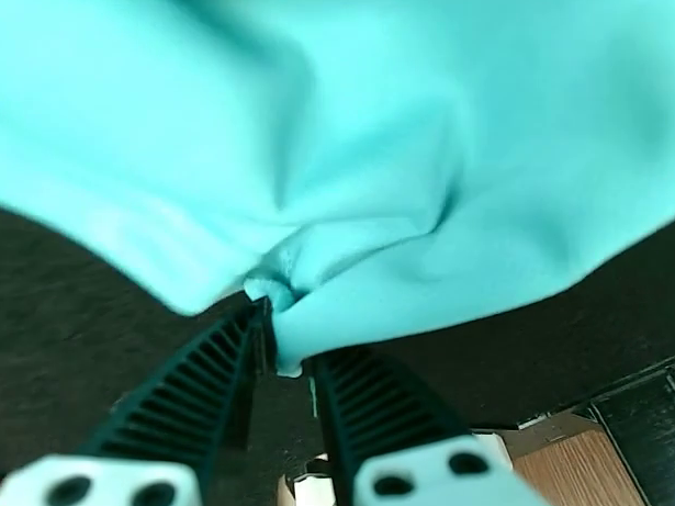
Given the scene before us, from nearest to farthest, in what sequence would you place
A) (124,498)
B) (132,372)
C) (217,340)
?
1. (124,498)
2. (217,340)
3. (132,372)

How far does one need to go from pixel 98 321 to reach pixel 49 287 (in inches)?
0.71

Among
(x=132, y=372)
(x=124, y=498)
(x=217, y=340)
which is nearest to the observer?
(x=124, y=498)

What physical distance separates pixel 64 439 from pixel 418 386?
0.17 m

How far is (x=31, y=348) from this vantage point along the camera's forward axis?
158 millimetres

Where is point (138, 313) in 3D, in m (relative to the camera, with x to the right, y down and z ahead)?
(-0.060, 0.018, 0.151)

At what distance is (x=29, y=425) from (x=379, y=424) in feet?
0.54

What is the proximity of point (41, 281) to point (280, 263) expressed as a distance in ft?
0.22

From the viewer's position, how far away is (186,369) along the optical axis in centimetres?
10.0

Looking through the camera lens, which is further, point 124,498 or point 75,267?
point 75,267

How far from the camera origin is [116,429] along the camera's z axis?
0.277ft

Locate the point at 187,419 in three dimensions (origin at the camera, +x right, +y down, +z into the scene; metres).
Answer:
(-0.026, 0.029, 0.088)

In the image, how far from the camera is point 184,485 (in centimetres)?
7.2

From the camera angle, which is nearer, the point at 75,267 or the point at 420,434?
the point at 420,434

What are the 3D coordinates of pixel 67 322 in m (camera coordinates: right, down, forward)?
(-0.082, 0.021, 0.151)

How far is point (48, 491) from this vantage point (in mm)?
70

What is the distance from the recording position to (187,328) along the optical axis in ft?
0.52

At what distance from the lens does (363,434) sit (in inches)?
3.42

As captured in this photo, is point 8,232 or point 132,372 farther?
point 132,372

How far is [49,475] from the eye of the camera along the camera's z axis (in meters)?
0.07

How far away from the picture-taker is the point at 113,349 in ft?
0.53

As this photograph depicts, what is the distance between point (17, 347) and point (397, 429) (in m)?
0.13
